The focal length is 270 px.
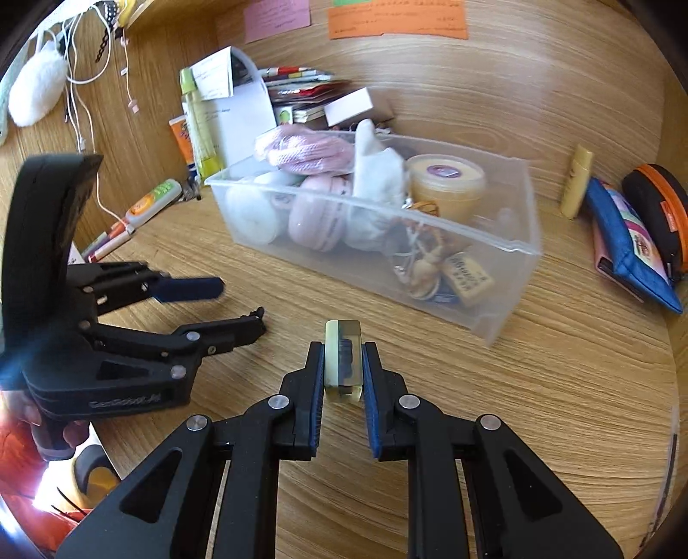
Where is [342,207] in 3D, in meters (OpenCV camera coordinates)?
(0.001, -0.045, 0.148)

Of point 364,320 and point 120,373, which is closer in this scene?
point 120,373

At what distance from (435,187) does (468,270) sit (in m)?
0.076

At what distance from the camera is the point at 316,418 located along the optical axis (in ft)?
0.251

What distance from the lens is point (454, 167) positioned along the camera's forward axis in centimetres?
19.2

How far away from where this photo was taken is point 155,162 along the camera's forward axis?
0.360 meters

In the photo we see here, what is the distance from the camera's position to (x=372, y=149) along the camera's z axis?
7.02 inches

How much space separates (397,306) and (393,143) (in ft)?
0.586

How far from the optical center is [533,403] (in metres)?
0.118

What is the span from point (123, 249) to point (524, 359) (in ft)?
1.563

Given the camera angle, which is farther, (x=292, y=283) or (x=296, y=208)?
(x=292, y=283)

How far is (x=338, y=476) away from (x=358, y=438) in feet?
0.077

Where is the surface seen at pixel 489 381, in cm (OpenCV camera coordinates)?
(9.0, 5.8, 13.5)

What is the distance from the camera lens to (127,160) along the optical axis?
309mm

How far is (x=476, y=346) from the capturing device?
0.154 metres

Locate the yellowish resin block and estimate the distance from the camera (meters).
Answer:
[342,359], 0.112 meters

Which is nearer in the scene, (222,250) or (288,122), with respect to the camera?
(222,250)

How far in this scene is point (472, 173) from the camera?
0.181 meters
